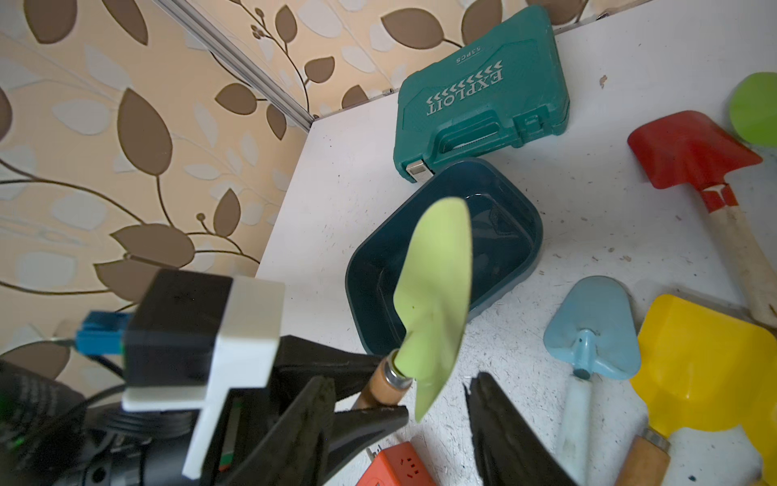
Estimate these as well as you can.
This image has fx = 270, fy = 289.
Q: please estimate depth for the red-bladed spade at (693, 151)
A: It's roughly 245 millimeters from the lens.
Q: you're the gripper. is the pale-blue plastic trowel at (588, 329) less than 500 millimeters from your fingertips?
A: Yes
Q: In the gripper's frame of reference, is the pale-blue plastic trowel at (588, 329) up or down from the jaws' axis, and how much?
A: Move the gripper 93 millimeters down.
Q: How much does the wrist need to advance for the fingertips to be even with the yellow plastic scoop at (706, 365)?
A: It's 83 millimeters.
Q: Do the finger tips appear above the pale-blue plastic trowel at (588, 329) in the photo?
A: No.
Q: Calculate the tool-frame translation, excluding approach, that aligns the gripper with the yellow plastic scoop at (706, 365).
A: Move the gripper 236 millimeters right and 86 millimeters down.
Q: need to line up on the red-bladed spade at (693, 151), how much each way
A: About 269 millimeters right and 43 millimeters up.
